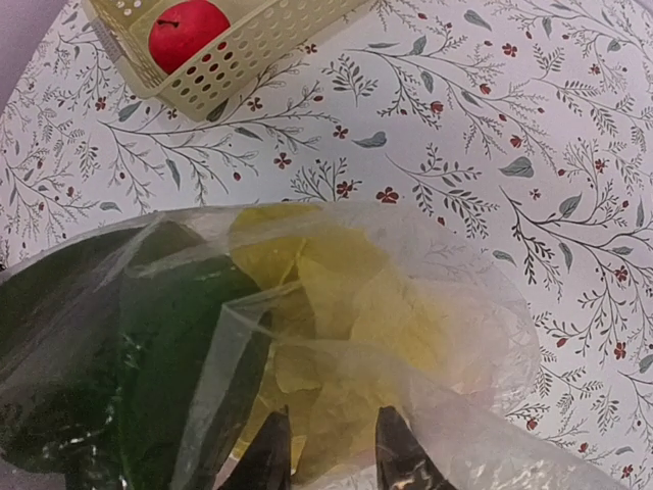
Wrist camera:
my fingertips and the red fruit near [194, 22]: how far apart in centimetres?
I'd put it at 29.6cm.

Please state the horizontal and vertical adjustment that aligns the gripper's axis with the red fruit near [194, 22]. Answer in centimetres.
The gripper should go 11.1cm left and 15.3cm up.

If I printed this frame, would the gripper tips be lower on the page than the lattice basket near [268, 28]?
Yes.

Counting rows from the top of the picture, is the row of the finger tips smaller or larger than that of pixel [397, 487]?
The row number is smaller for the finger tips.

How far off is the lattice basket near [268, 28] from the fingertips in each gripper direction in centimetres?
That's 4.8cm left, 14.1cm up and 22.9cm forward.

